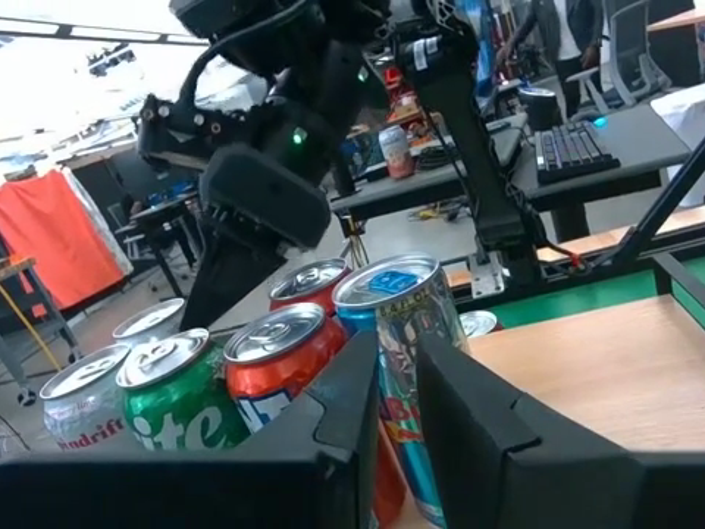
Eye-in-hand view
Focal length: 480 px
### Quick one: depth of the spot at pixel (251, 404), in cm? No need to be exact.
approx. 22 cm

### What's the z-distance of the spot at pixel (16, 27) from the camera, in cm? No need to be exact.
approx. 311 cm

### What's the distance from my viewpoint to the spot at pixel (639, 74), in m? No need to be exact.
approx. 3.56 m

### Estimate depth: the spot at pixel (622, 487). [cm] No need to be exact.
approx. 4 cm

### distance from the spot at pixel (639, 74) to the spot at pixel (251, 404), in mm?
approx. 4270 mm

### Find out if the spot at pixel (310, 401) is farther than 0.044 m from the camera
yes

